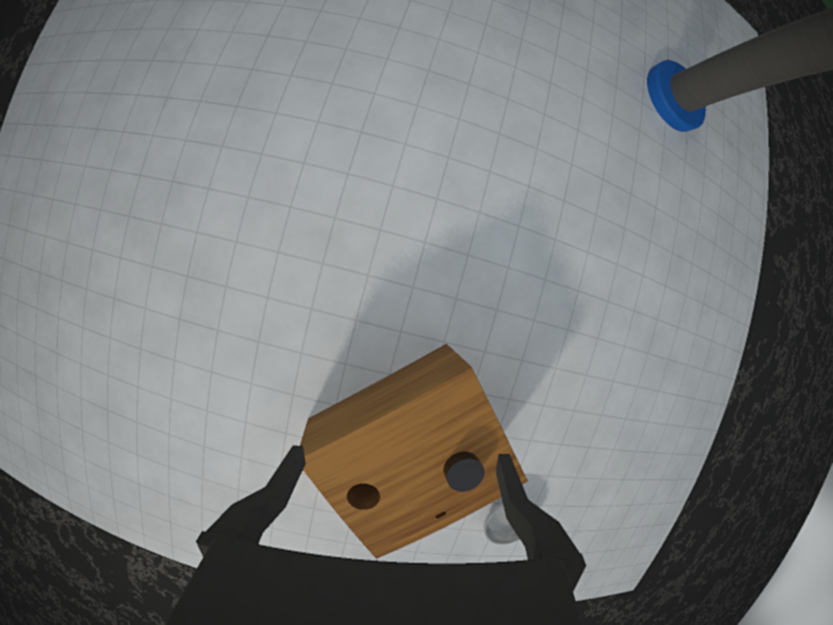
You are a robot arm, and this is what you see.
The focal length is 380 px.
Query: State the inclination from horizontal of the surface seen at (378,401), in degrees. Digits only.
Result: 90
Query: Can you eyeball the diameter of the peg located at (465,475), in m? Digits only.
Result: 0.03
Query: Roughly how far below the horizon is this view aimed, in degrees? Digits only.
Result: 79
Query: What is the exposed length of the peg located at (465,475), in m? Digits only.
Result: 0.01
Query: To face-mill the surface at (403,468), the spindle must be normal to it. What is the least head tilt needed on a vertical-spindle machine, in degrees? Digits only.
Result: 0
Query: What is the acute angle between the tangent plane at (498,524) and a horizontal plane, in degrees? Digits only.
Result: 0
